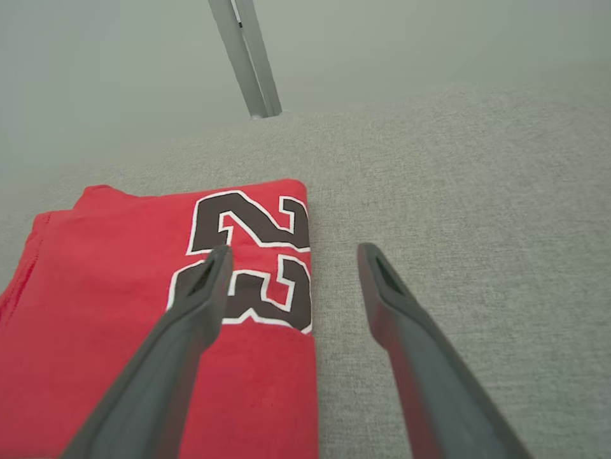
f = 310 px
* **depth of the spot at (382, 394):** 14.4 cm
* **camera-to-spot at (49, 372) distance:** 15.3 cm
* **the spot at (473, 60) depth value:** 57.9 cm
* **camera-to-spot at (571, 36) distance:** 53.8 cm
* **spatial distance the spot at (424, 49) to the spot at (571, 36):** 24.0 cm
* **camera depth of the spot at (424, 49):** 57.3 cm
